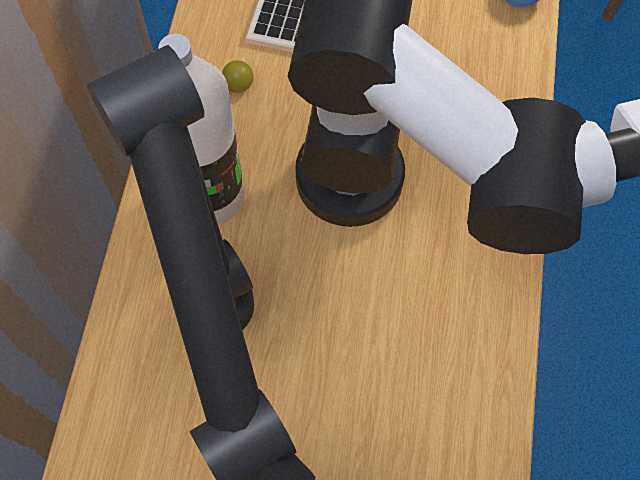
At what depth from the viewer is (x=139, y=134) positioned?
0.654m

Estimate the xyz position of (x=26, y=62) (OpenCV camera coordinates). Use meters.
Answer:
(-0.432, -0.261, 1.260)

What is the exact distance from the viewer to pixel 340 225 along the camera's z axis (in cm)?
107.1

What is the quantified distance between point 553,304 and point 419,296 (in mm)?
963

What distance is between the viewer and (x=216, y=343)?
0.692 m

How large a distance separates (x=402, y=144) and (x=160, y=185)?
1.711 feet

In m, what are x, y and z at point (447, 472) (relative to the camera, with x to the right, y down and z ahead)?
(0.143, 0.260, 0.957)

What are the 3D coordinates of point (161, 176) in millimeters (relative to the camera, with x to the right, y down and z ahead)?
(-123, -49, 664)

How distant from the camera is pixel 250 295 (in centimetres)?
100.3

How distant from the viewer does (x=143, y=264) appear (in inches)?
41.49

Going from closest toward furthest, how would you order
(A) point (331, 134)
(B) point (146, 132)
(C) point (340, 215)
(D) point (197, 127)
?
(B) point (146, 132) < (D) point (197, 127) < (A) point (331, 134) < (C) point (340, 215)

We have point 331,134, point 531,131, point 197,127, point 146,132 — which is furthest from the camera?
point 331,134

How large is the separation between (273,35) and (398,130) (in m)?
0.292

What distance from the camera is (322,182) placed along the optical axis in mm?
1000

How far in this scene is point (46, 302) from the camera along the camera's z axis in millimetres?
1488

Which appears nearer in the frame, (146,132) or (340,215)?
(146,132)

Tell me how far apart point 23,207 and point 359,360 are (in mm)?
630

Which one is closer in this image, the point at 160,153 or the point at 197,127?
the point at 160,153

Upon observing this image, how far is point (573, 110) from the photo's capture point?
80.5 centimetres

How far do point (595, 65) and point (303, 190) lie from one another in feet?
4.521

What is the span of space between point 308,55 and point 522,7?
53.6 cm

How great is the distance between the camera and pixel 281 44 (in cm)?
117.1

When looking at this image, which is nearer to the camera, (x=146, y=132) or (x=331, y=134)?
(x=146, y=132)
